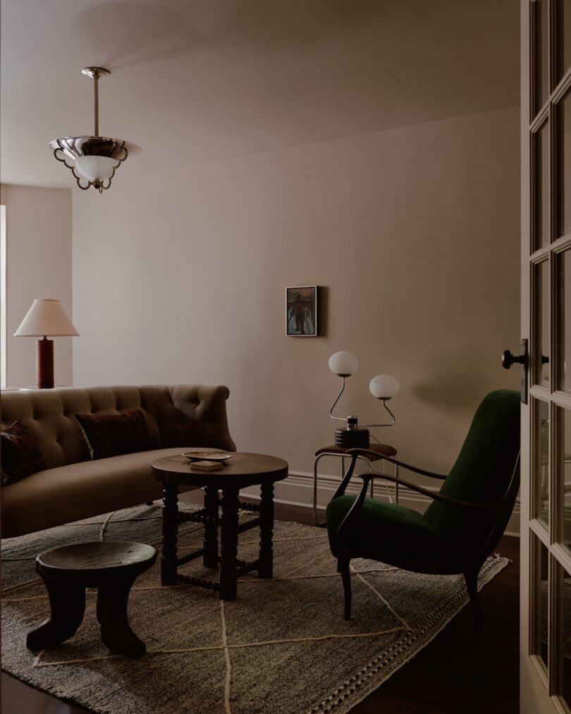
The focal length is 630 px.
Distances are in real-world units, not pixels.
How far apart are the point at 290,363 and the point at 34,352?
2803 mm

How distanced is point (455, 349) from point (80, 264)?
12.2 ft

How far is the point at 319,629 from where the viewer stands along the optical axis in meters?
2.49

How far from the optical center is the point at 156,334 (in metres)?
5.51

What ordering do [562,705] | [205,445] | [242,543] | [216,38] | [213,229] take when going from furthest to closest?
[213,229] → [205,445] → [242,543] → [216,38] → [562,705]

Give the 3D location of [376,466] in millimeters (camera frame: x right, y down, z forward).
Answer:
(629, 763, 4363)

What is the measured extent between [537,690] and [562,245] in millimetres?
1070

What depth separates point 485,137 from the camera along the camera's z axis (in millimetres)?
3965

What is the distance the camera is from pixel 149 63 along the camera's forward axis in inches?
132

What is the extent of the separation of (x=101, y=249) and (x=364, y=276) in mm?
2725

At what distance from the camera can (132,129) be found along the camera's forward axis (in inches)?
174

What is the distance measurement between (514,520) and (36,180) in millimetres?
5002

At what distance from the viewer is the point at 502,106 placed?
387 centimetres

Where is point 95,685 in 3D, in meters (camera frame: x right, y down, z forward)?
(-0.62, 1.07, 2.04)

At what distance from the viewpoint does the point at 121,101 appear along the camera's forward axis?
3893 mm

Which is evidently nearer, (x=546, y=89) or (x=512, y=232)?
(x=546, y=89)

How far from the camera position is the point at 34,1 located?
2.73 metres

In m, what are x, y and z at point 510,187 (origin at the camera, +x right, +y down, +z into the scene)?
(1.39, -1.05, 3.89)

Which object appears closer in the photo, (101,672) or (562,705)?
(562,705)

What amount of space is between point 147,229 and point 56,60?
2280mm

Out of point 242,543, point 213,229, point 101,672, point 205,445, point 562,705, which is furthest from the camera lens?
point 213,229

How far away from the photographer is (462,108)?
3.93 metres

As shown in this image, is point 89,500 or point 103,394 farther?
point 103,394
